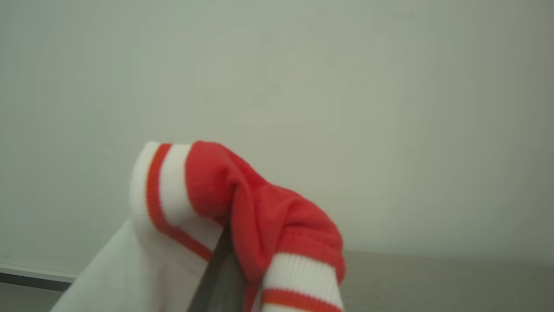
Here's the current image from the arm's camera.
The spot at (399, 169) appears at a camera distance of 0.638 m.
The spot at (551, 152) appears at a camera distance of 0.620 m.
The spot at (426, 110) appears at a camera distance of 0.607 m.
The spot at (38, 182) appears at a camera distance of 0.638 m.
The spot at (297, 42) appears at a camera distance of 0.571 m.
